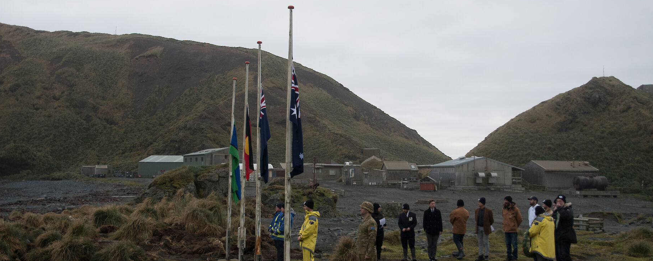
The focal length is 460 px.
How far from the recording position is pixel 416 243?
1687 centimetres

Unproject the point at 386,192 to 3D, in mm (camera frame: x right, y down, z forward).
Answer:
(6309, 6443, 48524)

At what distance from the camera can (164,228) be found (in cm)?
1524

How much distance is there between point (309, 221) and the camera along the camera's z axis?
343 inches

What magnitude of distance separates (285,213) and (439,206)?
28933mm

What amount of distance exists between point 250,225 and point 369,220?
750cm

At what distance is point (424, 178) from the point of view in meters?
55.7

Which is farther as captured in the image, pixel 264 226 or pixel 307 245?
pixel 264 226

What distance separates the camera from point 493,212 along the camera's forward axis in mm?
31251

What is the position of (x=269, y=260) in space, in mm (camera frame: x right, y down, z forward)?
(-1574, 3591, 12757)

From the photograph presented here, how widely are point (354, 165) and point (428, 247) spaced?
60.4 meters

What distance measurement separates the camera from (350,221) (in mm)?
24653

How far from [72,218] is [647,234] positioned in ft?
67.0

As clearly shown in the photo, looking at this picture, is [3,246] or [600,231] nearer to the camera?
[3,246]

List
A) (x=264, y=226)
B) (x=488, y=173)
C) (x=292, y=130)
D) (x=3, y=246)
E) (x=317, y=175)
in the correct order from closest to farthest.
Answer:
(x=292, y=130) → (x=3, y=246) → (x=264, y=226) → (x=488, y=173) → (x=317, y=175)

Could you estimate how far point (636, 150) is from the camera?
74.1 m

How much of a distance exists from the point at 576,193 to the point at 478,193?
429 inches

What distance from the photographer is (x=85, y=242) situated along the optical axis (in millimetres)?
10824

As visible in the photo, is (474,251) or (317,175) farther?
(317,175)

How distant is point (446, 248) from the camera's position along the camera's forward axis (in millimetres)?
15074

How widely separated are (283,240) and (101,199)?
26889mm

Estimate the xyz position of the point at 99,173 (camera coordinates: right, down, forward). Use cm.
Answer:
(-3450, 658, 7027)

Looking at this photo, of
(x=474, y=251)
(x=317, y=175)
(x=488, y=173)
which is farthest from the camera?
(x=317, y=175)
